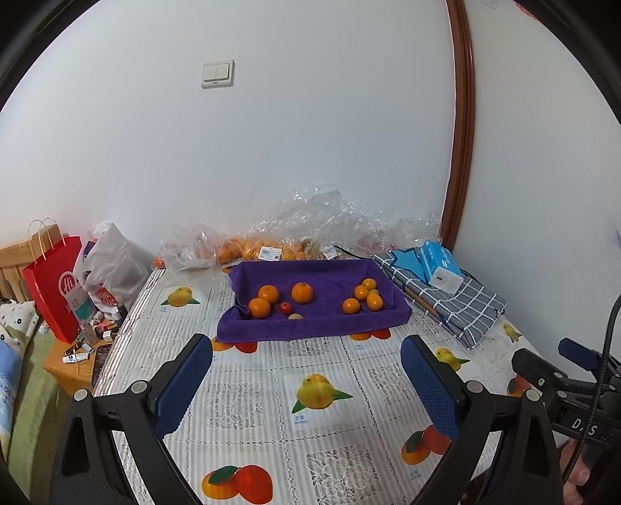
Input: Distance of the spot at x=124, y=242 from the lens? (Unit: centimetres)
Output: 51.4 cm or so.
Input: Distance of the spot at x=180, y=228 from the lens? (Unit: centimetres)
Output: 45.0 cm or so.
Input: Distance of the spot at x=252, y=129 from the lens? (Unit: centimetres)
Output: 55.3 cm or so.
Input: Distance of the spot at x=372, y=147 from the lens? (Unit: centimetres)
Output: 63.3 cm or so.
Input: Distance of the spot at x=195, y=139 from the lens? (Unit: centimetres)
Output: 53.1 cm or so.
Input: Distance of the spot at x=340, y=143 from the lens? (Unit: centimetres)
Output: 61.5 cm or so.
